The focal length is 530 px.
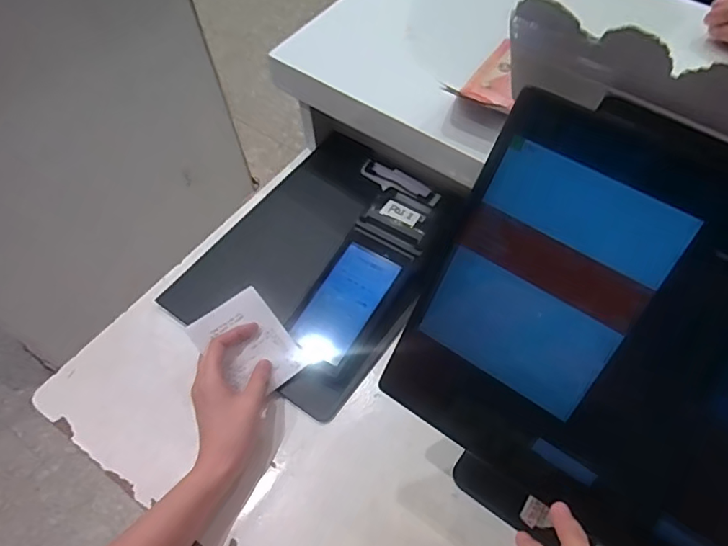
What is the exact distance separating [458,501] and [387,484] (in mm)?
66

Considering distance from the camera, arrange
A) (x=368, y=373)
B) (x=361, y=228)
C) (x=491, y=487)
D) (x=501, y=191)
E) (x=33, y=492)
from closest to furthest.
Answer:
1. (x=501, y=191)
2. (x=491, y=487)
3. (x=368, y=373)
4. (x=361, y=228)
5. (x=33, y=492)

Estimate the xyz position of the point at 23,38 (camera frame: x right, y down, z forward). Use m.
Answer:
(-0.651, -0.446, 1.077)

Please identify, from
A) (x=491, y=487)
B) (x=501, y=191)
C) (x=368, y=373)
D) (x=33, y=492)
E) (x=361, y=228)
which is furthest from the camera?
(x=33, y=492)

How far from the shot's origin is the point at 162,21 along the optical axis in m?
1.306

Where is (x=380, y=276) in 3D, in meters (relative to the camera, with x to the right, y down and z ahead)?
(0.018, 0.005, 0.556)

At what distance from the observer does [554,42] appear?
0.303 metres

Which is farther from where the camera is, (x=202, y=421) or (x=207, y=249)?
(x=207, y=249)

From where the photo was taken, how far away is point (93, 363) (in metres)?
0.552

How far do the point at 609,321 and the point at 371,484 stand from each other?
10.61 inches

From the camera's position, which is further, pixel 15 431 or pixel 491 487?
pixel 15 431

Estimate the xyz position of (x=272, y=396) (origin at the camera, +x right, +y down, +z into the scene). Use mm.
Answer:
(-89, 123, 520)

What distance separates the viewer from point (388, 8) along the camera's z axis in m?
0.616

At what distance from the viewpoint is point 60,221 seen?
1503 mm

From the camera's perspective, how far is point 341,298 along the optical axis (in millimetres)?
547

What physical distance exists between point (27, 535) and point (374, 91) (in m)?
1.270

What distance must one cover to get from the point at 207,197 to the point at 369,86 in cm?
108.6

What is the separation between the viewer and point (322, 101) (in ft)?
2.165

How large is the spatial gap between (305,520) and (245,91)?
205.1 centimetres

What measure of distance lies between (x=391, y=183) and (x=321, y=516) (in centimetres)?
39.5

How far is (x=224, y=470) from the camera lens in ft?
1.451

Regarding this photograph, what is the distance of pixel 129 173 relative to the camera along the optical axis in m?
1.568

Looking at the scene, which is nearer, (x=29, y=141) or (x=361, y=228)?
(x=361, y=228)
